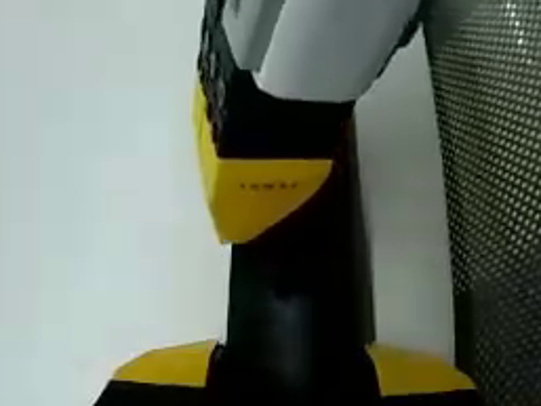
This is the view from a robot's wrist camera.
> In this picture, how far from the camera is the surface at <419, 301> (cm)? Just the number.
13.7
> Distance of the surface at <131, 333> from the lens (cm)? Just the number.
13.7
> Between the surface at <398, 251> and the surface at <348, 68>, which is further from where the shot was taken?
surface at <398, 251>
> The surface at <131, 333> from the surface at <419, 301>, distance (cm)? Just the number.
9.3
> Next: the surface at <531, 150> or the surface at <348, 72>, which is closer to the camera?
surface at <348, 72>
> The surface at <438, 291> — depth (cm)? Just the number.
13.8
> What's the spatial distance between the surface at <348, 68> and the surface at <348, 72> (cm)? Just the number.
0.1
